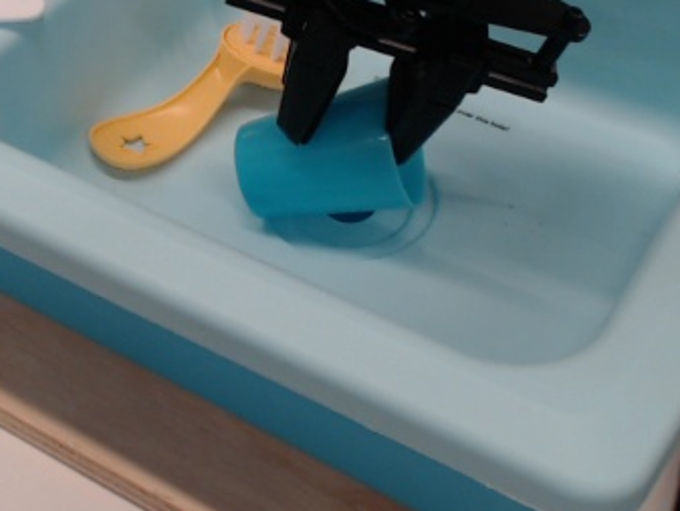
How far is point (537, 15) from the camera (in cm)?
34.6
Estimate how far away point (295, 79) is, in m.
0.359
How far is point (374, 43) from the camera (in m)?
0.358
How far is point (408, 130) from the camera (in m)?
0.370
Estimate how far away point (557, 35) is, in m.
0.354
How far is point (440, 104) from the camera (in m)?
0.360
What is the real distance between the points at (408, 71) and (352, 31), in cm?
4.4
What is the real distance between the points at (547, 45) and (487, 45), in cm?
1.9
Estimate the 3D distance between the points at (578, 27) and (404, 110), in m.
0.058
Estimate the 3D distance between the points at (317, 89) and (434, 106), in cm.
3.5
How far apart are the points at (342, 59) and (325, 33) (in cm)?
1.1
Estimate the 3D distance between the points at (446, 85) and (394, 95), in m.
0.038
